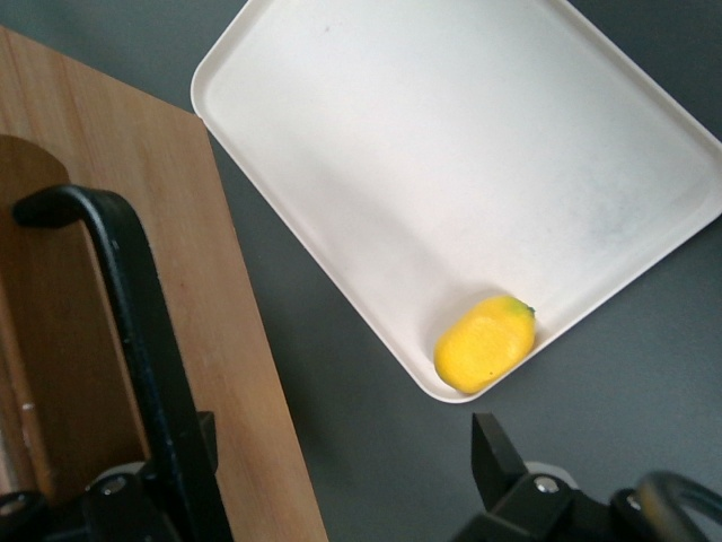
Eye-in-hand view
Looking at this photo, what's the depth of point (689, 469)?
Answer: 309 mm
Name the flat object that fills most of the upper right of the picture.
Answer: A white tray
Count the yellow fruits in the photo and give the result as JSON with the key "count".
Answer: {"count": 1}
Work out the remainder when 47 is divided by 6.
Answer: The remainder when 47 is divided by 6 is 5.
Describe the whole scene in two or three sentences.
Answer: A white rectangular tray with rounded corners lies on a dark grey surface, with a yellow lemon-like fruit near its lowest corner. On the left is a light brown wooden object with a recessed area. Black gripper parts reach in from the left and bottom edges.
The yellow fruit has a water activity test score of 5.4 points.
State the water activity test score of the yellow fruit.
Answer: 5.4 points
